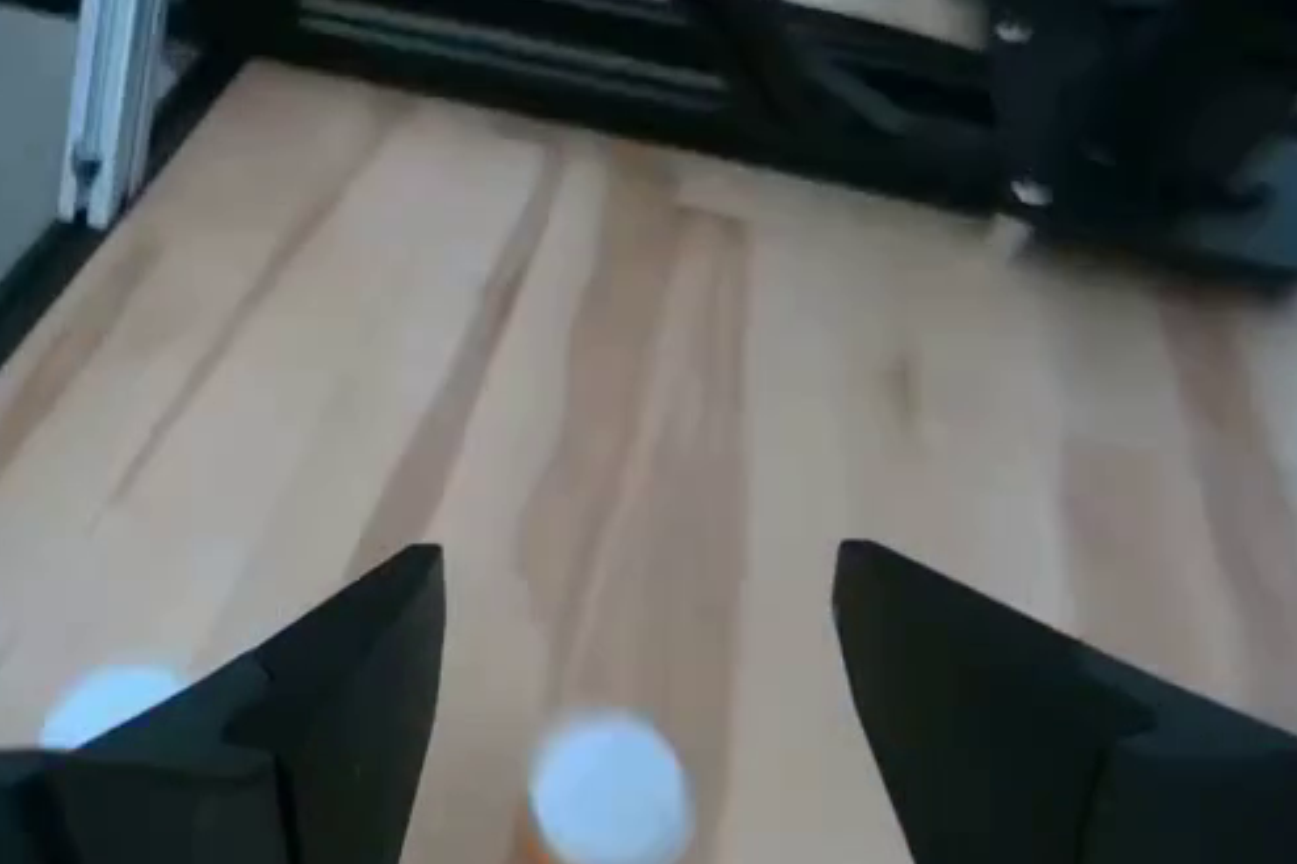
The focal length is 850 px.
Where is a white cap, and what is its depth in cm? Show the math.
Pixel: (613, 794)
Endpoints: (531, 799), (689, 799)
Size in the image = 689 - 531 = 158 px
Actual size ≈ 2.8 cm
Distance from the camera = focal length · actual size / size in the image = 850 · 2.8 / 158 = 15.1 cm
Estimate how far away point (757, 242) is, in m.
0.320
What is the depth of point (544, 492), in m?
0.250
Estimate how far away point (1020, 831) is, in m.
0.069
